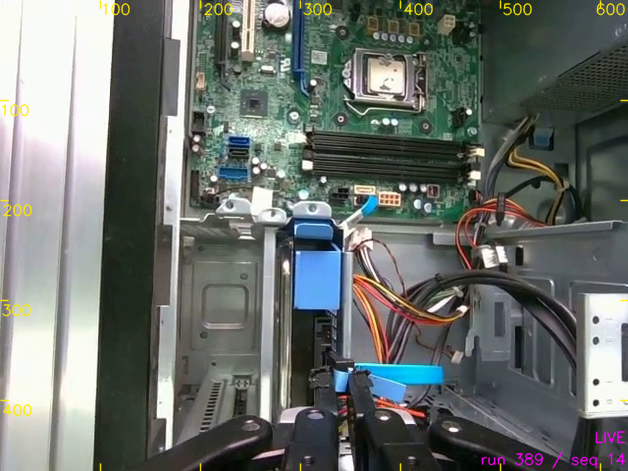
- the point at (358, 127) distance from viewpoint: 33.0 cm
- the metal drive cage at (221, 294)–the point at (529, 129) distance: 30.4 cm
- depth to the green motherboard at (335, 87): 32.8 cm
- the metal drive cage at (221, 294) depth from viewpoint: 32.2 cm
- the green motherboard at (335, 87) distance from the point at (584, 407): 27.9 cm
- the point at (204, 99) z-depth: 31.2 cm
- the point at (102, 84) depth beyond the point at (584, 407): 12.7 cm
